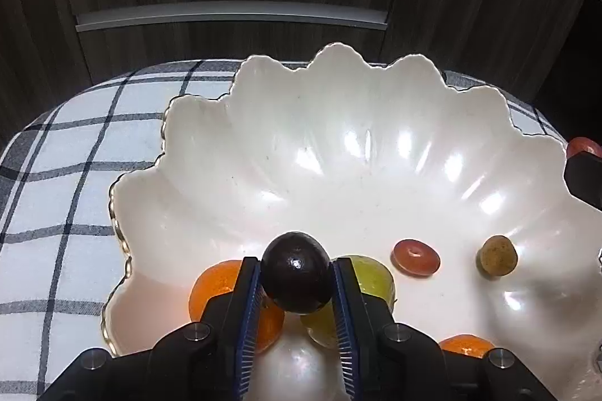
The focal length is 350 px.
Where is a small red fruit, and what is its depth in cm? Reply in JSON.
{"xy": [415, 256], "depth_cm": 18.8}
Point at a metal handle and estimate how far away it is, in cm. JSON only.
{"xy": [232, 14], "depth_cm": 54.1}
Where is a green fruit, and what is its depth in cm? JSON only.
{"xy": [372, 281], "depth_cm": 14.3}
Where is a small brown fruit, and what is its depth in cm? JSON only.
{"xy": [496, 256], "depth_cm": 18.7}
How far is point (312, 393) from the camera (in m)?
0.150
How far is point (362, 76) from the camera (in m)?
0.238
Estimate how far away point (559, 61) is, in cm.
55.2
